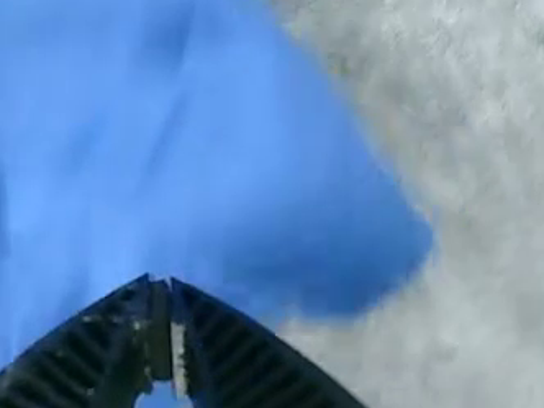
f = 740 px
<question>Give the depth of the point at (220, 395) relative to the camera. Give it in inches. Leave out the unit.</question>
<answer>4.1</answer>
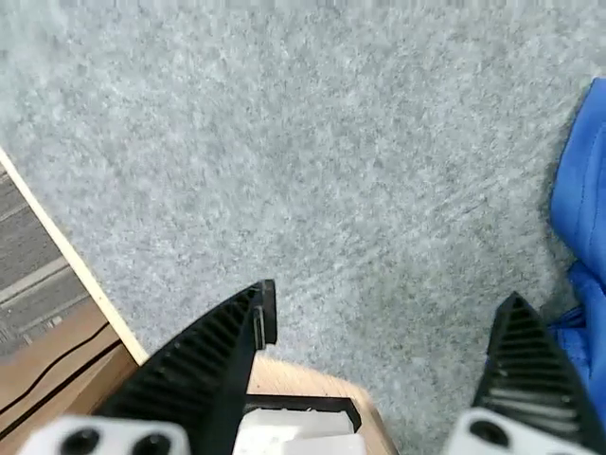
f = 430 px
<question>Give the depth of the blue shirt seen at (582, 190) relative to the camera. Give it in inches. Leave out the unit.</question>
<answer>7.6</answer>
